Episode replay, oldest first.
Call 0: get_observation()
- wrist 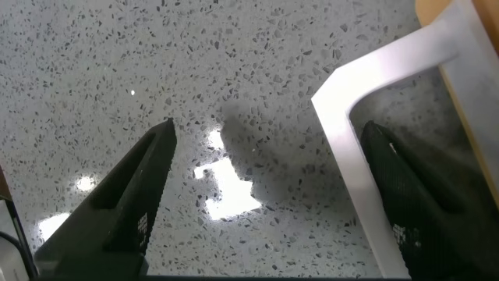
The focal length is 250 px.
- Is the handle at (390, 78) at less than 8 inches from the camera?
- Yes
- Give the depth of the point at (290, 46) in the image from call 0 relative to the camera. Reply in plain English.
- Close to 5.6 inches.
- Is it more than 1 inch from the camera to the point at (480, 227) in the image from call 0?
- Yes
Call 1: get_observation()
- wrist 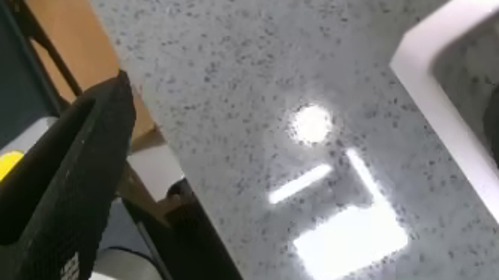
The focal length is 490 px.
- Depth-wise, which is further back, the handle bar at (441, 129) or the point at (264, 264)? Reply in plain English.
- The point at (264, 264), by depth.
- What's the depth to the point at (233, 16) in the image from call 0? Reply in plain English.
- It's about 5.9 inches away.
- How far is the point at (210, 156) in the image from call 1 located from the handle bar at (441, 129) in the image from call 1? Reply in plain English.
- 5.5 inches
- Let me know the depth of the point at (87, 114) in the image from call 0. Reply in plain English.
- The point at (87, 114) in the image from call 0 sits about 7.3 inches away.
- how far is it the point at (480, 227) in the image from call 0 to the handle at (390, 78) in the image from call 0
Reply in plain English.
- Straight line: 2.2 inches.
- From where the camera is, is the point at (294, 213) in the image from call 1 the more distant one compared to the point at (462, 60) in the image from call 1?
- Yes
